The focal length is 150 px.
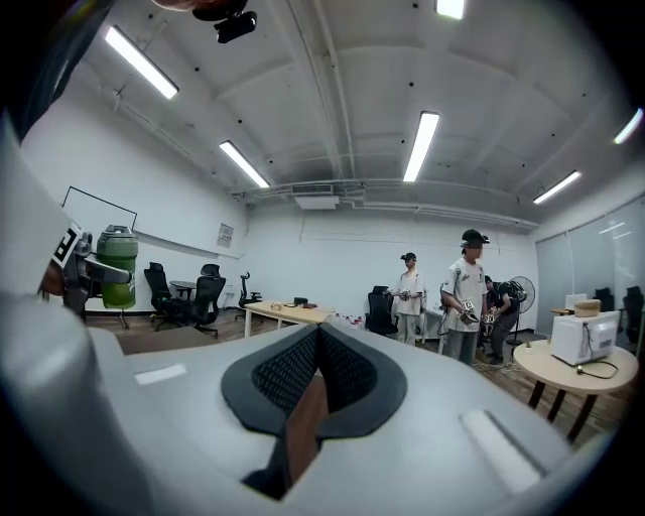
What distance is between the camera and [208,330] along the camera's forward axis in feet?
6.727

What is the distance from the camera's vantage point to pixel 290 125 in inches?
80.24

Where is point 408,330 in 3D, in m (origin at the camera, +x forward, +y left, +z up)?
(2.180, -1.468, -1.328)

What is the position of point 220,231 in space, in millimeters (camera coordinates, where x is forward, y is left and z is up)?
(3379, 2525, 495)

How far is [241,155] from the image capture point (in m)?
1.942

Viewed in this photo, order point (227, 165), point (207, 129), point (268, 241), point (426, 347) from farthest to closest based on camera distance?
1. point (268, 241)
2. point (227, 165)
3. point (426, 347)
4. point (207, 129)

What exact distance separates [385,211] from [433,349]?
309.3 centimetres

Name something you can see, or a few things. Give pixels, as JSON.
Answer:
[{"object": "cup", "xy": [119, 247]}]

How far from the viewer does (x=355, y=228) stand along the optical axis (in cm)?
345.4

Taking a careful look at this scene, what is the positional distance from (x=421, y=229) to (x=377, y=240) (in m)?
1.064

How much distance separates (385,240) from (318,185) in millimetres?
1850

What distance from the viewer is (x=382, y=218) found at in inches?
131.18

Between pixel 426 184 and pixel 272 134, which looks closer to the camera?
pixel 272 134

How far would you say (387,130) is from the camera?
2028mm

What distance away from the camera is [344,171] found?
309.8 cm

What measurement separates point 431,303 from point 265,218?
4660 millimetres

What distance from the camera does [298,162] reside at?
2909mm

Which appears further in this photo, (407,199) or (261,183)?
(407,199)
